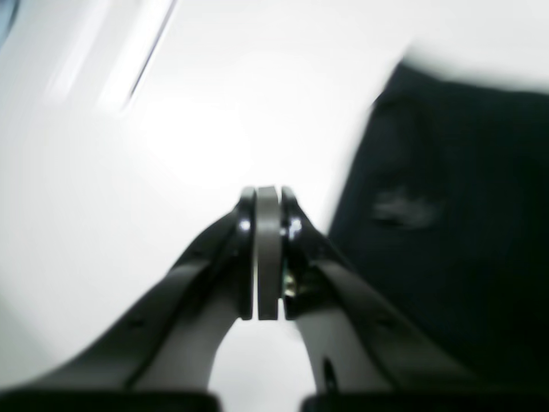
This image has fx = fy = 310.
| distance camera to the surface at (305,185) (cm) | 27.9 |
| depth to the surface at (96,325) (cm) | 38.4 |
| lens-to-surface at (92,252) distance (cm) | 42.1 |
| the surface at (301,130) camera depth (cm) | 29.2 |
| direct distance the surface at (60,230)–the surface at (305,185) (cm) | 40.5 |
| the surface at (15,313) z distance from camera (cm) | 45.0 |
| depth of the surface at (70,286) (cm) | 42.5 |
